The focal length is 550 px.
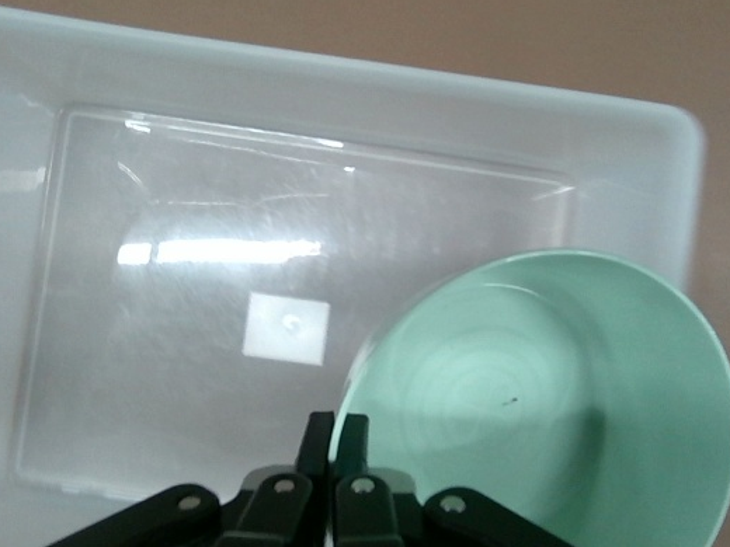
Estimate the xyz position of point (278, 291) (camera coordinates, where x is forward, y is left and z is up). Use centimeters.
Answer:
(31.4, 5.0, -1.0)

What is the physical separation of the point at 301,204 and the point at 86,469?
0.196 m

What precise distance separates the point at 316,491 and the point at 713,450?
12.9cm

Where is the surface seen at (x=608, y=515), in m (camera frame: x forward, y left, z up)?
(0.196, -0.088, -0.087)

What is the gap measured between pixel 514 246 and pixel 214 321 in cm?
18.0

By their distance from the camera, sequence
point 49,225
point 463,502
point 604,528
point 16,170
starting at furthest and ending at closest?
1. point 49,225
2. point 16,170
3. point 604,528
4. point 463,502

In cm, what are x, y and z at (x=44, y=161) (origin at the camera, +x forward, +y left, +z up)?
(30.6, 18.2, 6.3)

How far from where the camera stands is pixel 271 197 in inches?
12.36

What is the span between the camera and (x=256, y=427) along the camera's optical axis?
31.5 centimetres

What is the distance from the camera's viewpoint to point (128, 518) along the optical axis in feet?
0.351

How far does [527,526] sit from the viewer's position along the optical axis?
0.104 metres

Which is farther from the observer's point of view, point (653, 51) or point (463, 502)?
point (653, 51)

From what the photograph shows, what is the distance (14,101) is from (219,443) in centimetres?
21.2

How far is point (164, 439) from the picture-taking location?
0.315 metres

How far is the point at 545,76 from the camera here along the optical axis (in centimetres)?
31.7

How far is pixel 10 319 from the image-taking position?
0.984 ft

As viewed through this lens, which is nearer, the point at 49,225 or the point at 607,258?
the point at 607,258

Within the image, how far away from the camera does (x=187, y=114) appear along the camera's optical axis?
305 mm

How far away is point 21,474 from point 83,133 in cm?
19.8

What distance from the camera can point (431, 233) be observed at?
1.035 feet

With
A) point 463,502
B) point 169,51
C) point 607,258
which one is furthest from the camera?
point 169,51

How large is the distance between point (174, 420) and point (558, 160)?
0.852 ft

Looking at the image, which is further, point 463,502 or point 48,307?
point 48,307
